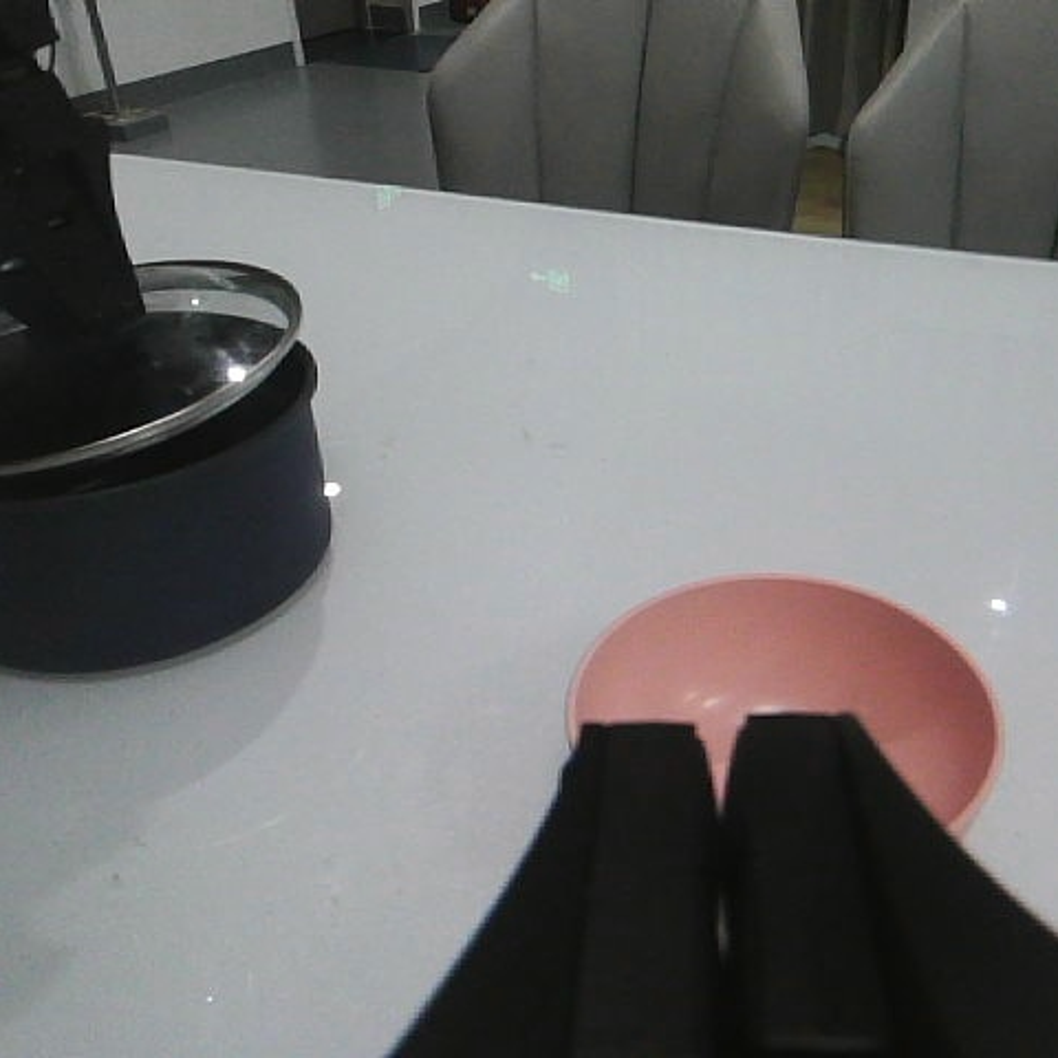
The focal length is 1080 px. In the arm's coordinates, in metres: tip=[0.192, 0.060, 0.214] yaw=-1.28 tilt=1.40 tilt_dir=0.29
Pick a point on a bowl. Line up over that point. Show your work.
Bowl: pixel (717, 651)
Going straight down, the gripper lands at: (722, 801)
Gap right in the image ≈ 0.000 m
Gap up in the image ≈ 0.230 m
Image right, in the arm's axes = (cos(yaw), sin(yaw)) = (cos(-1.28), sin(-1.28)) = (0.287, -0.958)
Image up, in the arm's axes = (-sin(yaw), cos(yaw)) = (0.958, 0.287)
Move = gap right × image right + gap up × image up = 0.000 × (0.287, -0.958) + 0.230 × (0.958, 0.287) = (0.220, 0.066) m
Goal = tip + move = (0.192, 0.060) + (0.220, 0.066) = (0.412, 0.126) m
Length of the move = √(0.220² + 0.066²) = 0.230 m
Lined up to begin with (within 0.02 m)? 0.230 ≥ 0.02, so no
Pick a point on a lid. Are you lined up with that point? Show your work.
Lid: pixel (106, 395)
Going straight down, the gripper lands at: (722, 801)
Gap right in the image ≈ -0.228 m
Gap up in the image ≈ 0.291 m
Image right, in the arm's axes = (cos(yaw), sin(yaw)) = (cos(-1.28), sin(-1.28)) = (0.287, -0.958)
Image up, in the arm's axes = (-sin(yaw), cos(yaw)) = (0.958, 0.287)
Move = gap right × image right + gap up × image up = -0.228 × (0.287, -0.958) + 0.291 × (0.958, 0.287) = (0.213, 0.302) m
Goal = tip + move = (0.192, 0.060) + (0.213, 0.302) = (0.405, 0.362) m
Length of the move = √(0.213² + 0.302²) = 0.370 m
Lined up (within 0.02 m)? 0.370 ≥ 0.02, so no
